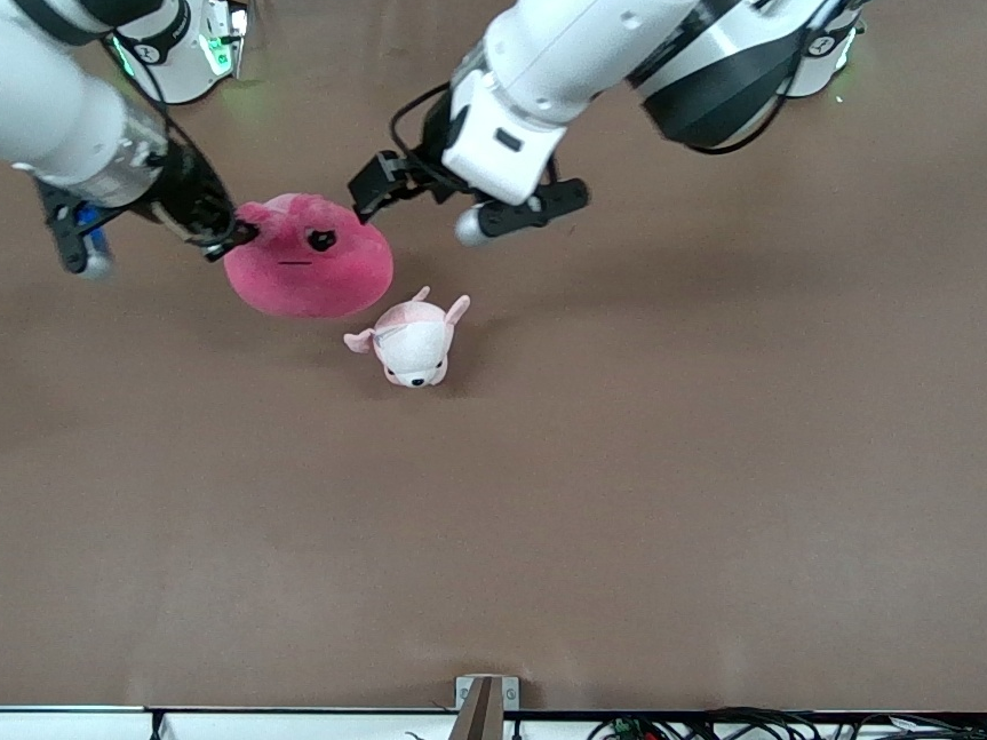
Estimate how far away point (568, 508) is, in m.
1.04
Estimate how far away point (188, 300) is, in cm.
116.8
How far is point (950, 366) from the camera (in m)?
1.10
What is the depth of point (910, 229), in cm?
118.9
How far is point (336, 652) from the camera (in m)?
0.99
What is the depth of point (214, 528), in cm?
104.5
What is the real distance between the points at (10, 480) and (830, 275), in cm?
124.9
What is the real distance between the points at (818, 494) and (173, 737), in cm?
91.2
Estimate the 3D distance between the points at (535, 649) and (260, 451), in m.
0.47
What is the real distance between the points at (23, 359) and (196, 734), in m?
0.60
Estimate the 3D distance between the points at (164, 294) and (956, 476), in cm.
118.8
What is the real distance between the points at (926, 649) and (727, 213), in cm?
66.3
